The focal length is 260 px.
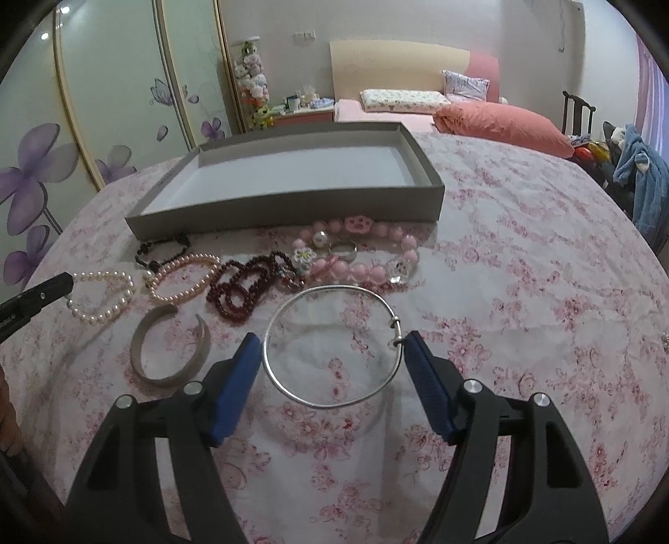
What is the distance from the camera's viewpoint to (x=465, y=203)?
8.83 inches

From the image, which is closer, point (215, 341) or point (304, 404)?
point (304, 404)

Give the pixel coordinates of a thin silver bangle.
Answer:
[332, 341]

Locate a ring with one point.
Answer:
(343, 248)

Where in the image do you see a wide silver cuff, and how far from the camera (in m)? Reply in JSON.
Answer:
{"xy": [166, 351], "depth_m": 0.143}

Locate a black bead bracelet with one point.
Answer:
[160,248]

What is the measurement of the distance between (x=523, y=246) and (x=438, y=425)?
0.188m

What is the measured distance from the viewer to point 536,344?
121 millimetres

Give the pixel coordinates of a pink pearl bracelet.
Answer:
(183, 278)

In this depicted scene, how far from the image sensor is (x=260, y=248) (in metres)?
0.202

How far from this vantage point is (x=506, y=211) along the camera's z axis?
0.213 m

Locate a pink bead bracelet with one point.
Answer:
(363, 263)

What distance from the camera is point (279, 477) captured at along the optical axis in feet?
0.304

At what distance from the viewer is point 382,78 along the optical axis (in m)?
1.616

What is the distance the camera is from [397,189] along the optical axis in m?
0.185

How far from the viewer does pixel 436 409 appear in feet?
0.241

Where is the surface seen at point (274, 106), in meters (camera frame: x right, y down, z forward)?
(-0.508, -1.423, 1.832)

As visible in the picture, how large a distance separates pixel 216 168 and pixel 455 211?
1.089ft

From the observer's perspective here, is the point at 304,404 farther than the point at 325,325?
No

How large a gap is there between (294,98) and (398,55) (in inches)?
36.55

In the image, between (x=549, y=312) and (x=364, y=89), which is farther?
(x=364, y=89)

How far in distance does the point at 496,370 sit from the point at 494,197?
0.646ft

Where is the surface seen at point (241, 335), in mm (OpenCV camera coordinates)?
(-58, 39, 150)
